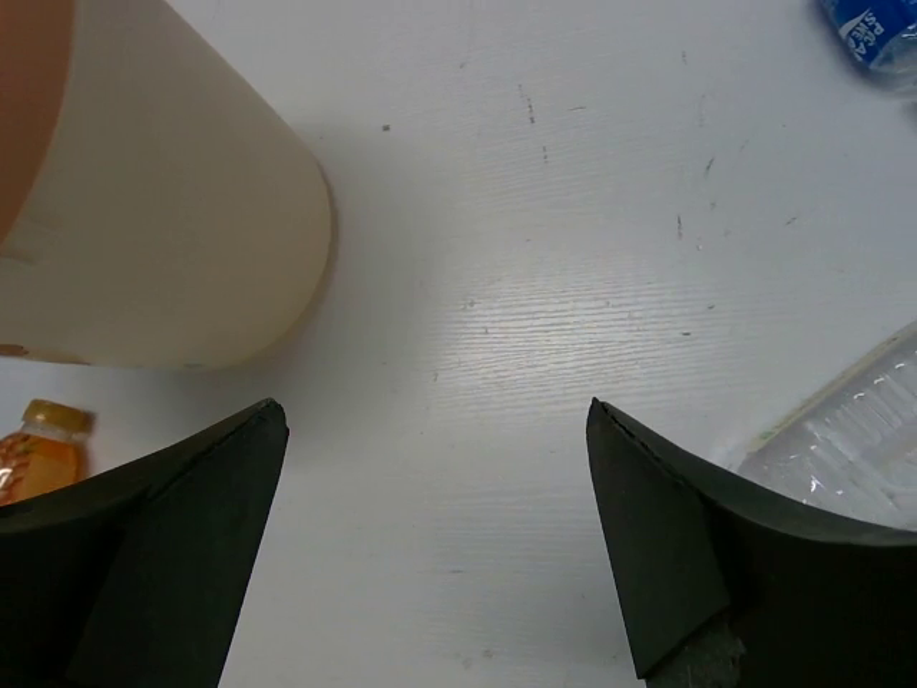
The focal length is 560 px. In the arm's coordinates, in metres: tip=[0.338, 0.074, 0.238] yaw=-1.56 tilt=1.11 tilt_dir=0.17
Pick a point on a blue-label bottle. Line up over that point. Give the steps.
Blue-label bottle: pixel (874, 29)
Going straight down, the gripper lands at: (556, 444)
Offset right in the image ~ 0.186 m
Offset up in the image ~ 0.222 m
Image right, in the arm's axes = (cos(yaw), sin(yaw)) = (cos(-1.56), sin(-1.56)) = (0.011, -1.000)
Image up, in the arm's axes = (-sin(yaw), cos(yaw)) = (1.000, 0.011)
Move = offset right * image right + offset up * image up = 0.186 * (0.011, -1.000) + 0.222 * (1.000, 0.011) = (0.224, -0.184) m
New position = tip + move = (0.338, 0.074) + (0.224, -0.184) = (0.562, -0.110) m
Length of the move = sqrt(0.224**2 + (-0.184)**2) = 0.290 m
Lined up before moving (within 0.02 m)? 0.290 >= 0.02, so no
